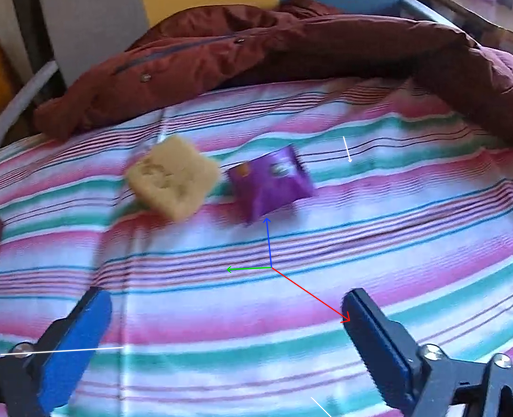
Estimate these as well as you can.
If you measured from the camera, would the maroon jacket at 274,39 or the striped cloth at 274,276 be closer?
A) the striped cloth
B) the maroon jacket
A
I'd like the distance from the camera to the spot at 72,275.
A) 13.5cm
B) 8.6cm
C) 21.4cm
C
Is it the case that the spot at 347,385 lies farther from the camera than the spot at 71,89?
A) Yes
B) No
B
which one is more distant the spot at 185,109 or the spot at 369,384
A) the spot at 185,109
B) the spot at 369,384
A
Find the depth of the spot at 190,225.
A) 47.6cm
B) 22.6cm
B
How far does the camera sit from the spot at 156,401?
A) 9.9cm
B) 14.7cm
B
